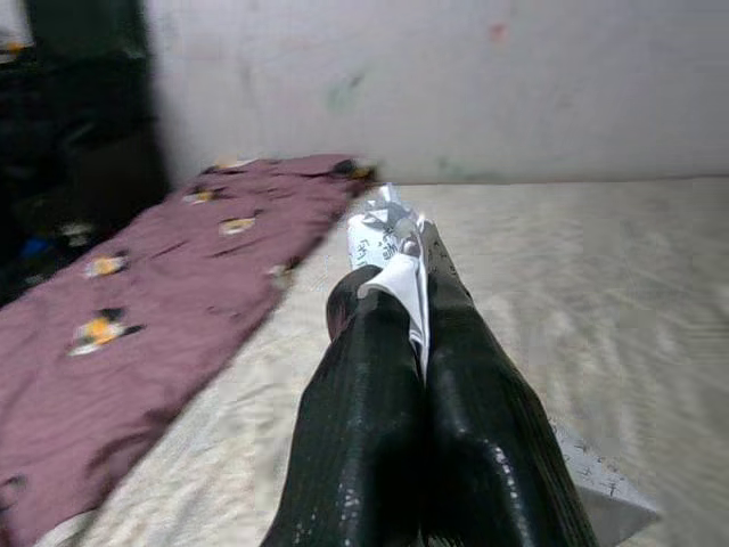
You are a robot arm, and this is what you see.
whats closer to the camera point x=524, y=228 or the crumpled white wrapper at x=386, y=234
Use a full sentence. Of the crumpled white wrapper at x=386, y=234 and point x=524, y=228, the one nearer the lens is the crumpled white wrapper at x=386, y=234.
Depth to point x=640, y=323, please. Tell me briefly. The camera is separated from point x=640, y=323 by 70.4 centimetres.
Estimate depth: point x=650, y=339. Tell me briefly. Along the camera's viewing axis, point x=650, y=339 is 67.2 centimetres out.
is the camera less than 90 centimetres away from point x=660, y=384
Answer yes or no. Yes
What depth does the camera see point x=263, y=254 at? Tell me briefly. Point x=263, y=254 lies at roughly 100.5 centimetres from the camera.
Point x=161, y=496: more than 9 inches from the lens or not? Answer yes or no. Yes
